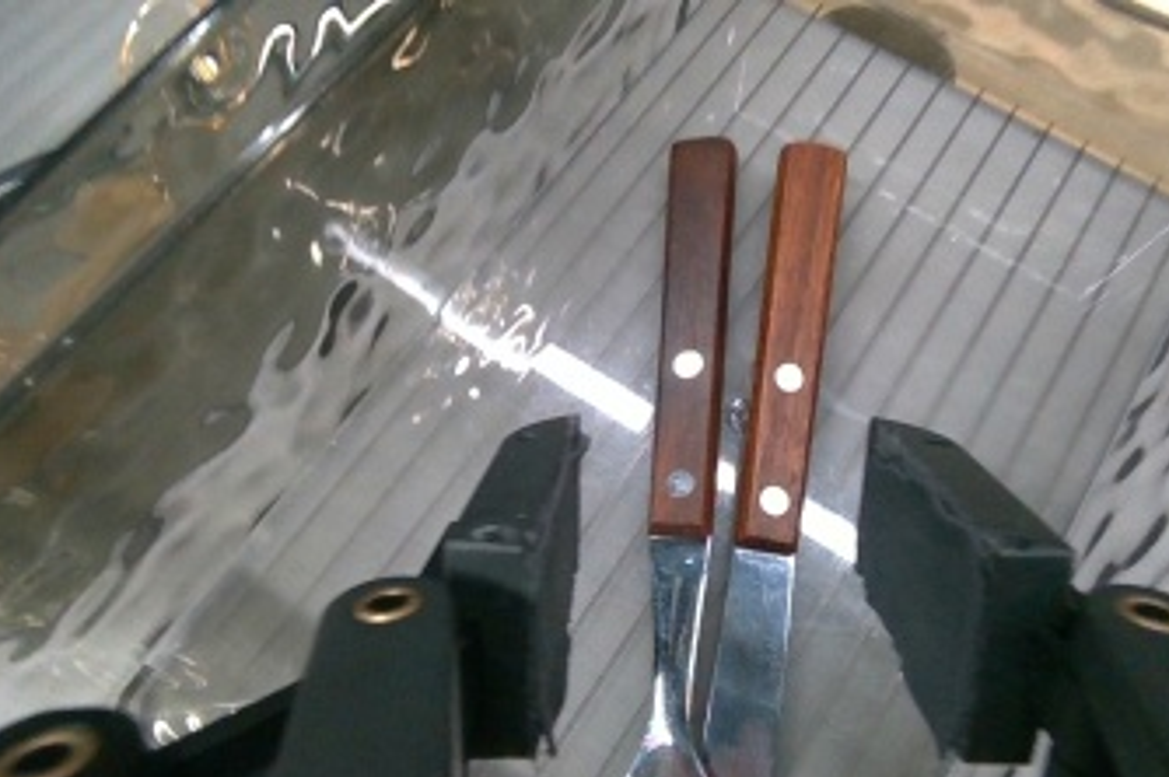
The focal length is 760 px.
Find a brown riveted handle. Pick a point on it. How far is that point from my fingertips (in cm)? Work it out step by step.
Where the fingertips would meet: at (707, 464), depth: about 11.2 cm
Brown riveted handle: at (810, 176), depth: about 17.9 cm
Forward = object depth - fingertip depth = 17.9 - 11.2 = 6.7 cm
Right of the fingertips: about 3.0 cm
Down from the fingertips: about -6.4 cm
Distance = sqrt(forward^2 + right^2 + down^2) = sqrt(6.7^2 + 3.0^2 + (-6.4)^2) = 9.7 cm
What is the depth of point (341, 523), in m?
0.167
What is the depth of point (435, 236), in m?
0.164
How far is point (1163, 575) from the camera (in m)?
0.126
